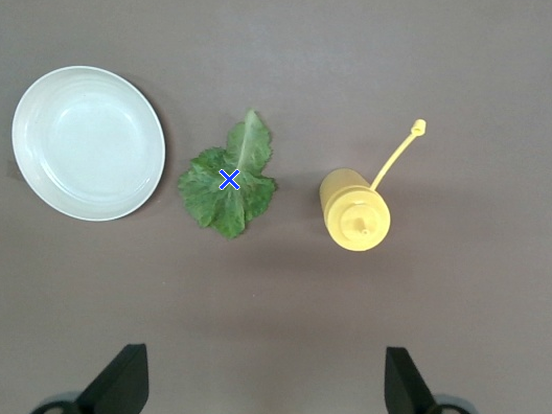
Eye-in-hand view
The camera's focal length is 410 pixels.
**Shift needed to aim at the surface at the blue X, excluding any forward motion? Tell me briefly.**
7.5 centimeters left and 5.6 centimeters up, roughly.

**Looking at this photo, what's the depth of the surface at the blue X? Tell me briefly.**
The camera is 53.4 centimeters from the surface at the blue X.

